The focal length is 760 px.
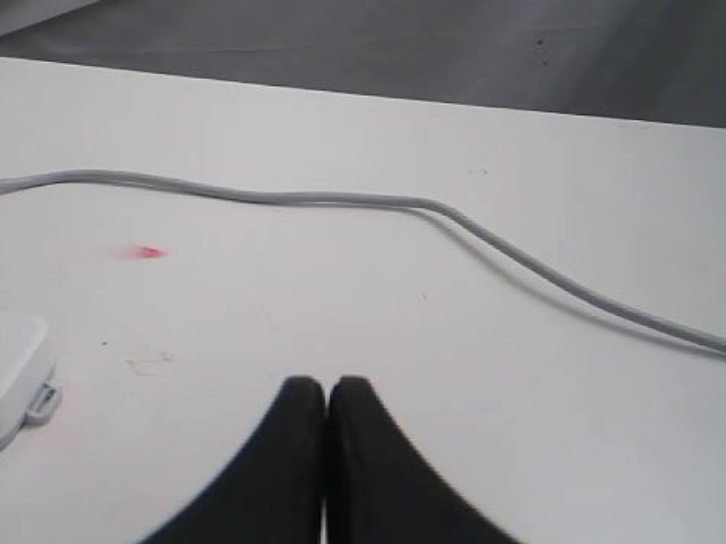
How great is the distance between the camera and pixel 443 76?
1.249 meters

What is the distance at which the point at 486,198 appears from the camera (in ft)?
1.816

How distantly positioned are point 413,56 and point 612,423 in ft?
3.126

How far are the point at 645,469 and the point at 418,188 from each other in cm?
26.5

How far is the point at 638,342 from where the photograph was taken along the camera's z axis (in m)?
0.431

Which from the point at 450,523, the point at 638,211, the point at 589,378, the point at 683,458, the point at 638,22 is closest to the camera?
the point at 450,523

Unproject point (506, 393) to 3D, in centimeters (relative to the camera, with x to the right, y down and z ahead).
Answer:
(7.2, 6.1, 39.0)

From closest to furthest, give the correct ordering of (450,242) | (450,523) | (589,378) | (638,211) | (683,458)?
(450,523) → (683,458) → (589,378) → (450,242) → (638,211)

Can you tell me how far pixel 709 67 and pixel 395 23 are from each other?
1.579 ft

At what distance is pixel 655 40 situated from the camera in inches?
46.68

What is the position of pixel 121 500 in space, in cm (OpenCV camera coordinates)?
(-10.3, 9.7, 31.9)

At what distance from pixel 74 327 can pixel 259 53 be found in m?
0.928

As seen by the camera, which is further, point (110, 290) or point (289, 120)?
point (289, 120)

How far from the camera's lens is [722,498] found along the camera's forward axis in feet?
1.136

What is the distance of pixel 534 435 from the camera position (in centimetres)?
36.9

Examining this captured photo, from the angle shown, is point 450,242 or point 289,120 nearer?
point 450,242

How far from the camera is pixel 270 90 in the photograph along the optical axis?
70.3 centimetres

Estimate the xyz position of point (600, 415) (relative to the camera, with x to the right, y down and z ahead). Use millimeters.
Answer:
(116, 70, 383)

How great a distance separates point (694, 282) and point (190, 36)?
990 mm

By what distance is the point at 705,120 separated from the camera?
48.93 inches

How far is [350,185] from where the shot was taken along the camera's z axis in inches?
21.89

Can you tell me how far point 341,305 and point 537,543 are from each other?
17.2cm

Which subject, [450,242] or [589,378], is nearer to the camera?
[589,378]
